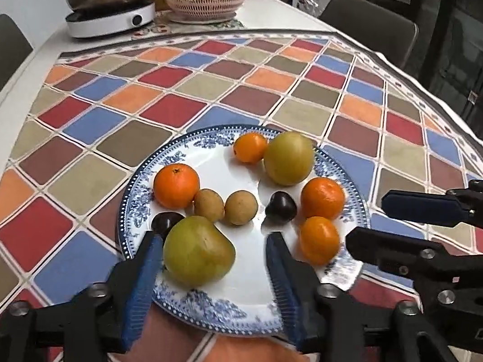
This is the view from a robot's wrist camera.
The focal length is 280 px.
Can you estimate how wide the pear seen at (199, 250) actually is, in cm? 4.6 cm.
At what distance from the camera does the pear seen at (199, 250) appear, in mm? 171 mm.
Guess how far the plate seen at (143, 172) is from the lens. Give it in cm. 26.0 cm.
